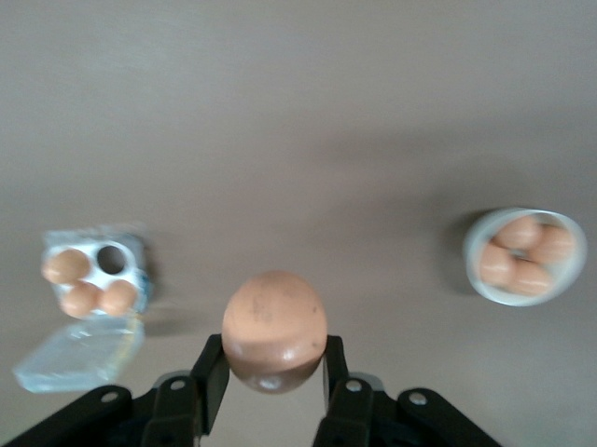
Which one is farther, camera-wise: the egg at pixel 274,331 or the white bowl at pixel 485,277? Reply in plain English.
Between the egg at pixel 274,331 and the white bowl at pixel 485,277, the object deeper in the scene is the white bowl.

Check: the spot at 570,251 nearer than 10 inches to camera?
No

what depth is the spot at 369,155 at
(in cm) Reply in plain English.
The camera is separated from the spot at 369,155 by 40.6 centimetres.

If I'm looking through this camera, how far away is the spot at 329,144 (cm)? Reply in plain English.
Seen from the camera, the spot at 329,144 lies at a depth of 40.2 centimetres.

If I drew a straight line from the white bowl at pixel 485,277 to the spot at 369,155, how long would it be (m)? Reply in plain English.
The Euclidean distance from the white bowl at pixel 485,277 to the spot at 369,155 measures 0.188 metres.

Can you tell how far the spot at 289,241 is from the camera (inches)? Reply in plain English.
From where the picture was taken, the spot at 289,241 is about 17.5 inches away.

